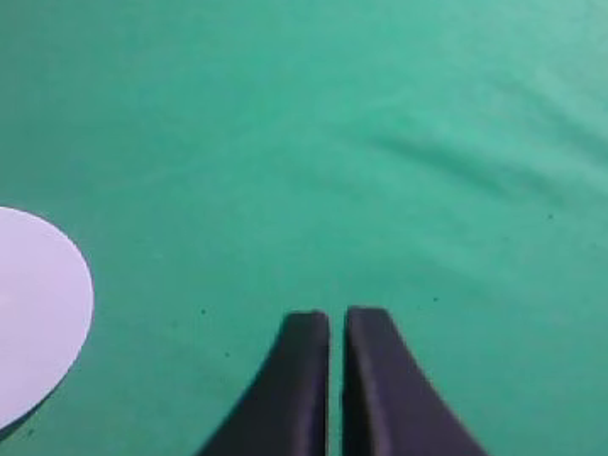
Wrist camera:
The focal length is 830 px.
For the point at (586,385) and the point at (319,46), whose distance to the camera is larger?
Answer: The point at (319,46)
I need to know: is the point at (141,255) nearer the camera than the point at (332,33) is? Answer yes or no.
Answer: Yes
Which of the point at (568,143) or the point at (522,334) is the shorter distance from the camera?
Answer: The point at (522,334)
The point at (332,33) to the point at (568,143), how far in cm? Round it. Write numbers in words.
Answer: Fifteen centimetres
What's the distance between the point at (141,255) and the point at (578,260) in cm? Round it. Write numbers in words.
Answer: Twenty centimetres
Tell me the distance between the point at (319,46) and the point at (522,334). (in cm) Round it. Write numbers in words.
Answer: Twenty-one centimetres
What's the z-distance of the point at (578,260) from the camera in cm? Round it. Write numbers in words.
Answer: Thirty-six centimetres
